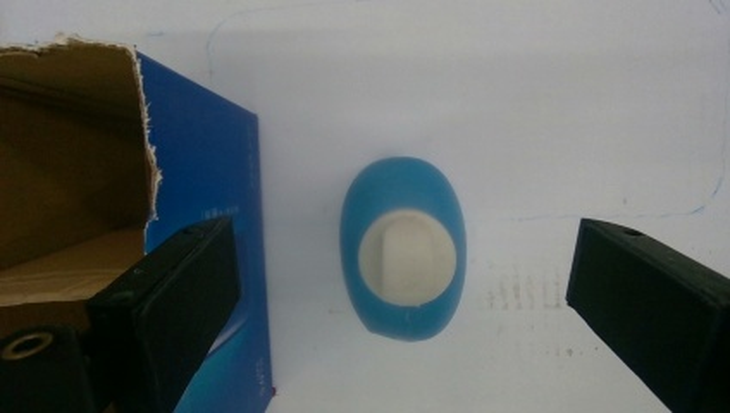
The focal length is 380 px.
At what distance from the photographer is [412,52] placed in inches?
11.66

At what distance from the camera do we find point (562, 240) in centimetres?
29.6

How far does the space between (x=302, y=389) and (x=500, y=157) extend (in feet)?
0.817

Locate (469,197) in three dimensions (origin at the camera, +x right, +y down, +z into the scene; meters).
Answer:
(0.083, -0.008, 0.298)

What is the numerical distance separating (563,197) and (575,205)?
0.038 feet

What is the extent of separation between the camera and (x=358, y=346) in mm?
306

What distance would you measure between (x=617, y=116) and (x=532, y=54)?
8.2cm

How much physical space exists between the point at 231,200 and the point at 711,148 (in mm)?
358

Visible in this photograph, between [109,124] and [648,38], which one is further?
[648,38]

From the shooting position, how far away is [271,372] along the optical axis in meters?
0.306

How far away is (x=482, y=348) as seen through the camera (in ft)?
0.989

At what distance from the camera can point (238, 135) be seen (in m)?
0.252

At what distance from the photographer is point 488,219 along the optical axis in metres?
0.298

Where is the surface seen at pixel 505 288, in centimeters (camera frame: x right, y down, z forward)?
(11.2, 6.5, 29.9)

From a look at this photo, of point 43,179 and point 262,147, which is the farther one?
point 262,147

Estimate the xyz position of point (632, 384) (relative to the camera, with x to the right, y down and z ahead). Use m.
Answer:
(0.214, 0.142, 0.297)

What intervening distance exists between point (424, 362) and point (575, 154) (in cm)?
20.6

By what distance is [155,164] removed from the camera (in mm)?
147

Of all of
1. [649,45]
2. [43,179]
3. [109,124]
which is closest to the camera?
[43,179]

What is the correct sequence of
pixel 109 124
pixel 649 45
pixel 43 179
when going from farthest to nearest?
pixel 649 45 > pixel 109 124 > pixel 43 179

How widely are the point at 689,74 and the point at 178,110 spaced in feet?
1.184

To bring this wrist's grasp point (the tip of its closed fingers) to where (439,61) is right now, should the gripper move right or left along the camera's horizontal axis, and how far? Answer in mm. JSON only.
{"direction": "right", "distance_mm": 50}

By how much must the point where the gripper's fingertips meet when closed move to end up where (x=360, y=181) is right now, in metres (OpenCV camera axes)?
(-0.013, -0.027, 0.174)

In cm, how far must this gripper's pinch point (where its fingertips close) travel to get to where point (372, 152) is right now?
19.3

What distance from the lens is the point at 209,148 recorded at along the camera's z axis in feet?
0.658

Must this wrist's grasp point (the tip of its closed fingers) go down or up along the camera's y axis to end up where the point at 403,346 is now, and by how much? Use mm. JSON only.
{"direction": "down", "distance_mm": 106}

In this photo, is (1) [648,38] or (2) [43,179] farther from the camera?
(1) [648,38]
